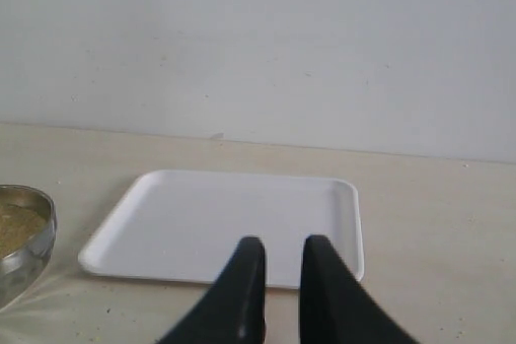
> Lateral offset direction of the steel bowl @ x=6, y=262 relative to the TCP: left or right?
left
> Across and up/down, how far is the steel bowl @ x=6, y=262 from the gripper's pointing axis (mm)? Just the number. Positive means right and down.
(-204, 143)
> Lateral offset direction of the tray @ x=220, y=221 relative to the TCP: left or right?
left
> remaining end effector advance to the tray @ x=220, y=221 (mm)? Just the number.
365
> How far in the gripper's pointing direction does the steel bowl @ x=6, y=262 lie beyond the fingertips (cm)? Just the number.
21.8
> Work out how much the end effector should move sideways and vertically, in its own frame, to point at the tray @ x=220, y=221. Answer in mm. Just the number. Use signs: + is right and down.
(-67, 195)
